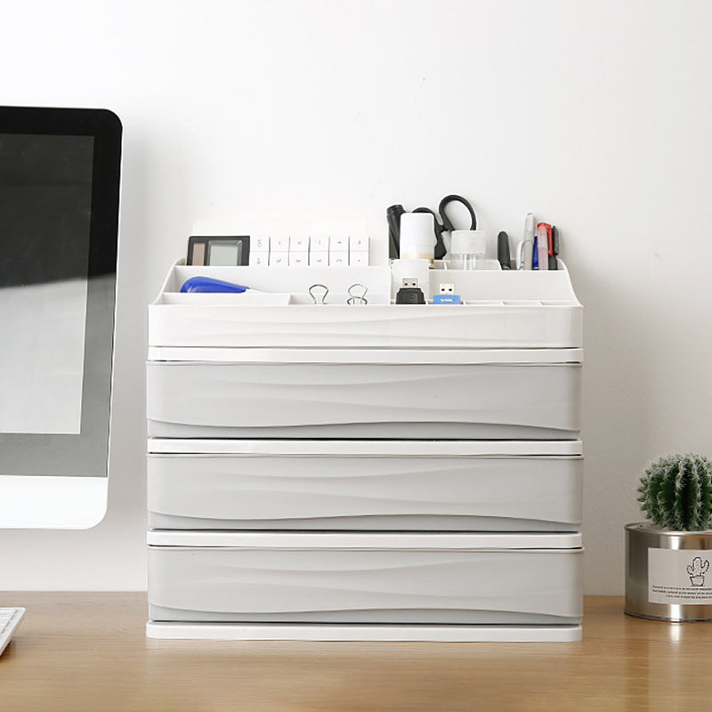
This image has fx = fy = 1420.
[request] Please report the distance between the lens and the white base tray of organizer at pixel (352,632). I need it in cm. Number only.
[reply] 100.6
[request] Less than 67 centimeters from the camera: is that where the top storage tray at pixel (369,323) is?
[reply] no
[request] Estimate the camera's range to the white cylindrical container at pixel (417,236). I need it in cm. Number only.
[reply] 109.4
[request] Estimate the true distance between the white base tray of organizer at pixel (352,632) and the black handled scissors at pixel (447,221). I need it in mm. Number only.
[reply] 339
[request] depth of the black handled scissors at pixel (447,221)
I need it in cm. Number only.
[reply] 113.6
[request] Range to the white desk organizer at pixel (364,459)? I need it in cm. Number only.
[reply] 100.6
